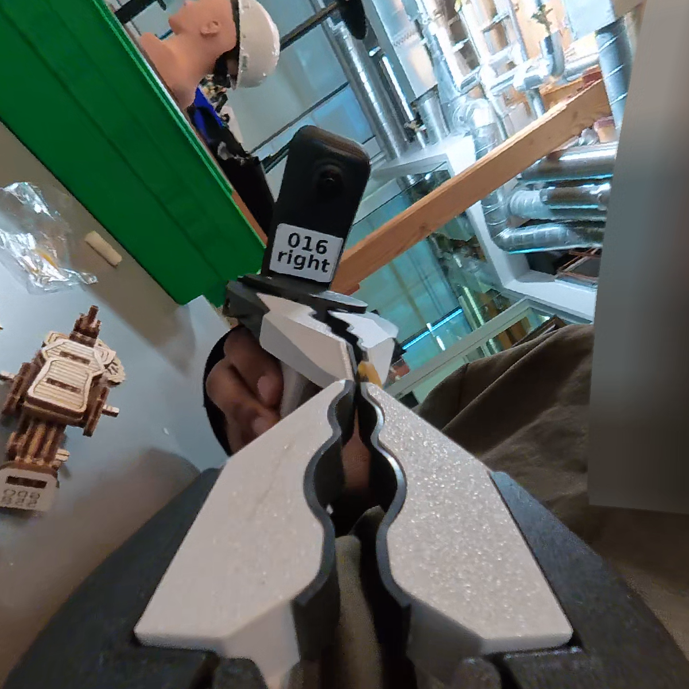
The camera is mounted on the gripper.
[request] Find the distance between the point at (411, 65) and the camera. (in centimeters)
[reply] Estimated at 510.1 cm.
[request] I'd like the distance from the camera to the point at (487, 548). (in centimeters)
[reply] 7.2 cm, roughly.
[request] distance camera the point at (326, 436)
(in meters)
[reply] The point at (326, 436) sits about 0.103 m away.
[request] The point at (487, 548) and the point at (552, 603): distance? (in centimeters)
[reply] My estimate is 1.3 cm.
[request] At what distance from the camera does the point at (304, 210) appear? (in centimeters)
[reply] Somewhere near 28.2 cm.
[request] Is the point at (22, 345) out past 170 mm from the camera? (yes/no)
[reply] yes
